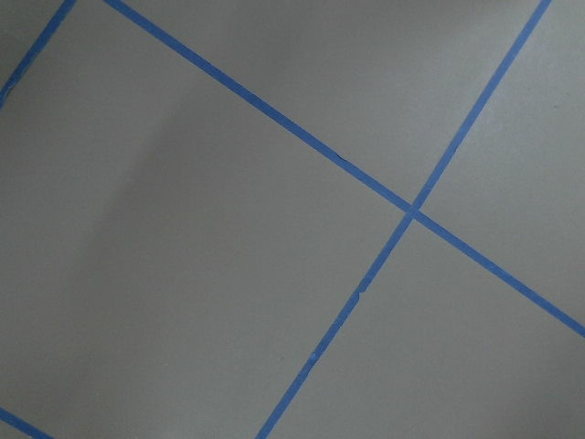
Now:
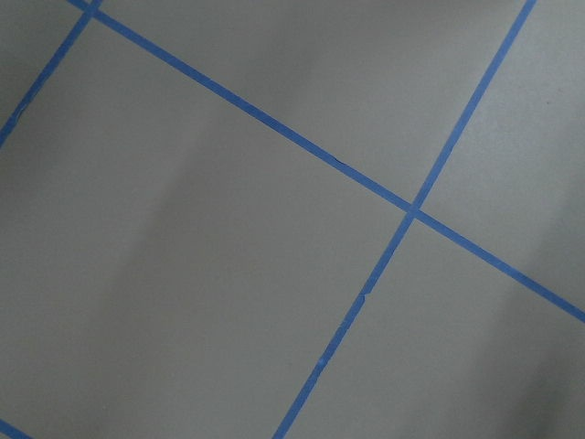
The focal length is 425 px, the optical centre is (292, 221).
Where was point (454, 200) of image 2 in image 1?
[454, 202]
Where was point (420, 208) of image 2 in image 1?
[420, 210]
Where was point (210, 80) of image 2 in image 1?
[211, 65]
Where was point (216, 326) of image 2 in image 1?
[210, 320]
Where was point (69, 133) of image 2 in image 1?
[61, 116]
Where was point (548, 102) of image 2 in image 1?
[555, 106]
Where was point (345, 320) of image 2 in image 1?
[339, 317]
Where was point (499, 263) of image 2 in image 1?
[493, 267]
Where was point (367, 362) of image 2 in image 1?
[358, 358]
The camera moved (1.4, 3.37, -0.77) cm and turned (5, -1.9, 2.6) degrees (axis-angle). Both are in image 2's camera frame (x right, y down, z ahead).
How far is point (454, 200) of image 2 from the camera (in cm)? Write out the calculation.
Match in image 1: (454, 202)
Lens distortion: small
Corrected for the turn = (454, 202) rotated by (-5, 1.9, -2.6) degrees = (470, 231)
Parallax in y = 231 - 200 = 31 px
Pixels from centre = 231 - 221 = 10 px
Depth = (focal length * move down - pixels from centre * move ahead) / parallax = (425 * 3.37 - 10 * (-0.77)) / 31 = (1432.25 - (-7.7)) / 31 = 1439.95 / 31 = 46.5 cm
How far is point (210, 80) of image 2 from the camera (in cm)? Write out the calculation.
Match in image 1: (211, 65)
Lens distortion: small
Corrected for the turn = (211, 65) rotated by (-5, 1.9, -2.6) degrees = (222, 110)
Parallax in y = 110 - 80 = 30 px
Pixels from centre = 110 - 221 = -111 px
Depth = (focal length * move down - pixels from centre * move ahead) / parallax = (425 * 3.37 - (-111) * (-0.77)) / 30 = (1432.25 - 85.47) / 30 = 1346.78 / 30 = 44.9 cm
